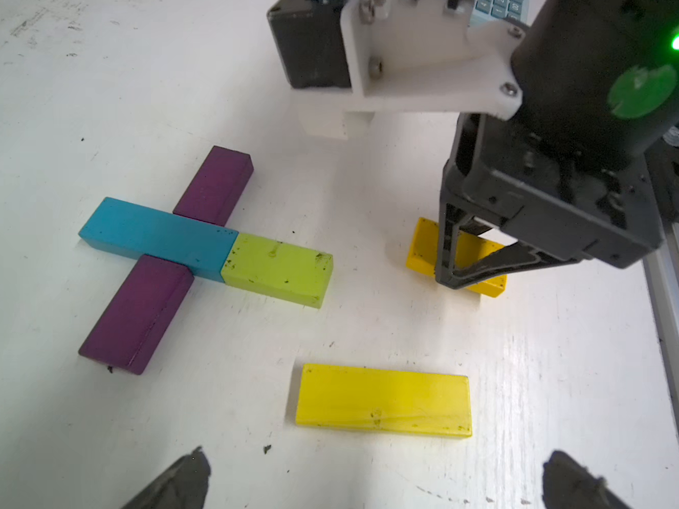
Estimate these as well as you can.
How deep is the purple bar near (129, 329) relative to the fingertips, in the gripper's pointing direction (cm)? Leave out the unit.

9.0

Give me the fingertip distance to the yellow block near (347, 398). In cm, please. Leave out the unit.

8.5

Distance, please: fingertips to the long block near (272, 268). In cm, please. Leave out the unit.

13.8

